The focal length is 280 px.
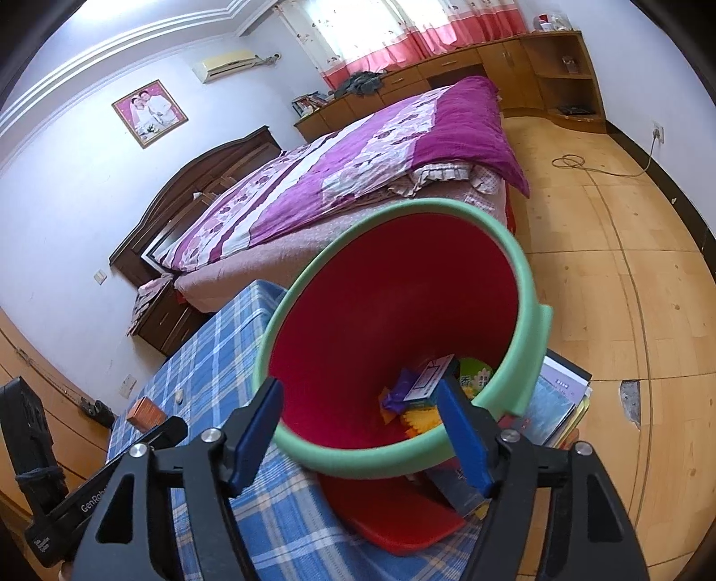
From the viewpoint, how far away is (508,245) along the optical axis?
6.57 inches

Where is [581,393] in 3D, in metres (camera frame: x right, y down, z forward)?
(0.303, 0.113, 0.269)

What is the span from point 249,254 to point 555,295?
1.072m

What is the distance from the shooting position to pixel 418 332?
1.221 feet

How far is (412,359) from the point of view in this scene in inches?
15.97

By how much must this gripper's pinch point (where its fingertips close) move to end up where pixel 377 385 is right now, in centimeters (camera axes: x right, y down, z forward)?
(2.5, 7.2, 25.7)

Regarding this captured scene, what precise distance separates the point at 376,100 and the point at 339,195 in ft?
8.094

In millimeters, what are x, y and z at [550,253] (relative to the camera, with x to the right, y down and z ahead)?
(683, -205, 796)

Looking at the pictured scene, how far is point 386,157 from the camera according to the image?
575 mm

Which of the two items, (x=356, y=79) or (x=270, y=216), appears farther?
(x=356, y=79)

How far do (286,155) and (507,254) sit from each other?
2623 millimetres

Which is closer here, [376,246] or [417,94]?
[376,246]

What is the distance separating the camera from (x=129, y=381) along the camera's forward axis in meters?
1.467

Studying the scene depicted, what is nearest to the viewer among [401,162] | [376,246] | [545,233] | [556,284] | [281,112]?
[376,246]

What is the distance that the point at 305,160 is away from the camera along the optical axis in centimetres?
156.3

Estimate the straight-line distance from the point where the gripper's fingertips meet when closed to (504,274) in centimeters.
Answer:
14.4

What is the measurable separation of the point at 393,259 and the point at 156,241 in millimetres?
2107

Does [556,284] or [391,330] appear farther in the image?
[556,284]

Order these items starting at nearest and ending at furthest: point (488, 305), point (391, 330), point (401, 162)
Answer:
point (488, 305)
point (391, 330)
point (401, 162)

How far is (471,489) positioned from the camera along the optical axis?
0.279m

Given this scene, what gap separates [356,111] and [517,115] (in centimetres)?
166.3

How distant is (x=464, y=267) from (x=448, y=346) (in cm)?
15.6

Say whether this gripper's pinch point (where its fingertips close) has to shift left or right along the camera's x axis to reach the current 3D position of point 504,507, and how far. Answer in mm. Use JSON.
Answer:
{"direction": "right", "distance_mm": 33}

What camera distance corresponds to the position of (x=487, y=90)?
105.4cm

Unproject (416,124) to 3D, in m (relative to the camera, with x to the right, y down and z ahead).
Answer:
(0.205, -0.666, 0.806)

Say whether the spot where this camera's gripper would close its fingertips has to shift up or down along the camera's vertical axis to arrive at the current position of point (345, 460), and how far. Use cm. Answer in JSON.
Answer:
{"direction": "down", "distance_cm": 4.5}

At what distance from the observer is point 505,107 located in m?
1.726
